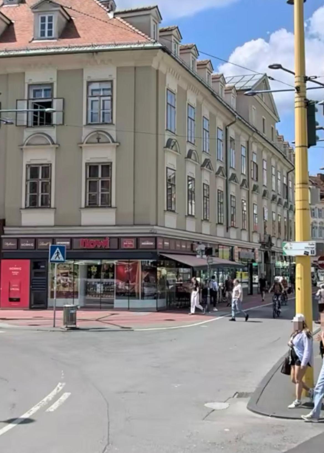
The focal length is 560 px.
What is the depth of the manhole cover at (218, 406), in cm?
871.9
